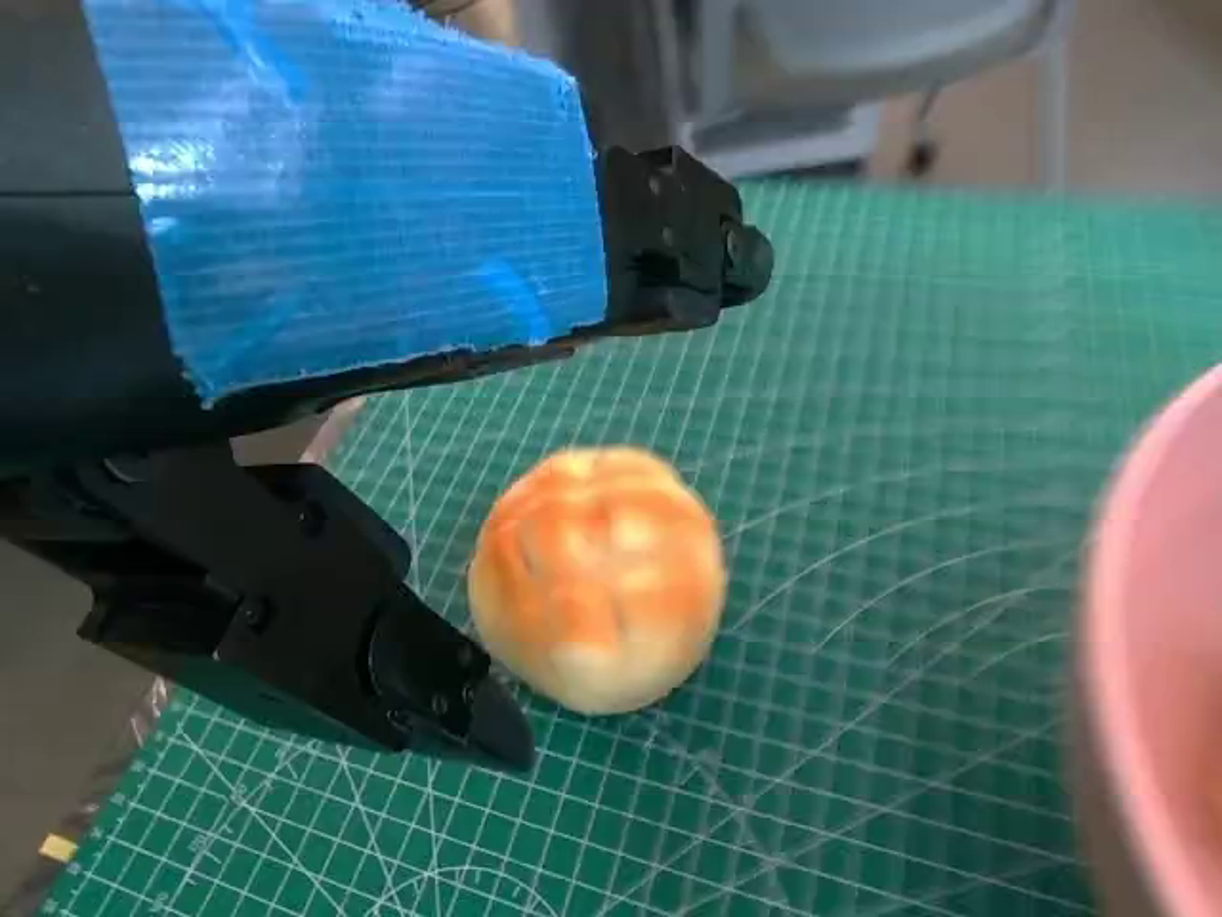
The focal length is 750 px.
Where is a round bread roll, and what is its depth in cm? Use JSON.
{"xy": [594, 577], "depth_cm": 19.3}
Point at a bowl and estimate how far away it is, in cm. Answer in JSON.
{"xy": [1154, 648], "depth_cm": 15.0}
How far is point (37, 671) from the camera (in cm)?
25.4
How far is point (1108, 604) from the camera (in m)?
0.112
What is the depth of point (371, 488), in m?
0.278
